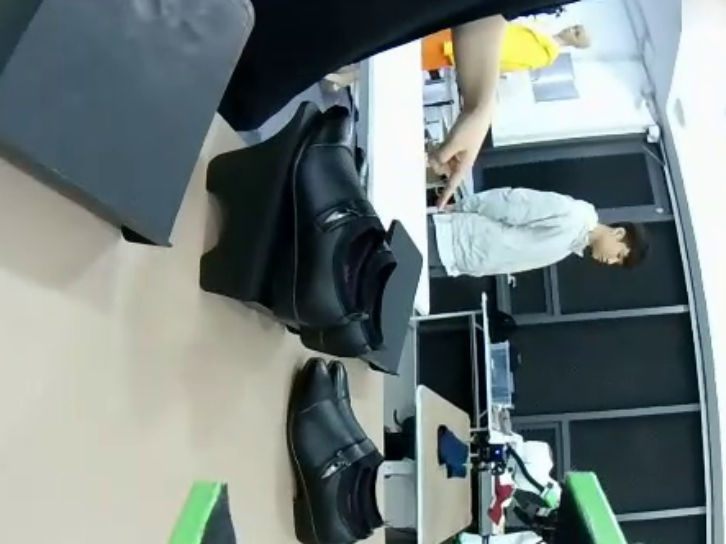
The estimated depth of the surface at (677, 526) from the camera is 162.0 in.
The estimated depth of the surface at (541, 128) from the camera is 219.9 in.
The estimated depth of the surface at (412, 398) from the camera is 89.3 in.
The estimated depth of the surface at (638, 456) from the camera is 177.0 in.
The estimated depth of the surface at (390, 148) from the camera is 62.6 in.
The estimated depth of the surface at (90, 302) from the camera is 18.1 in.
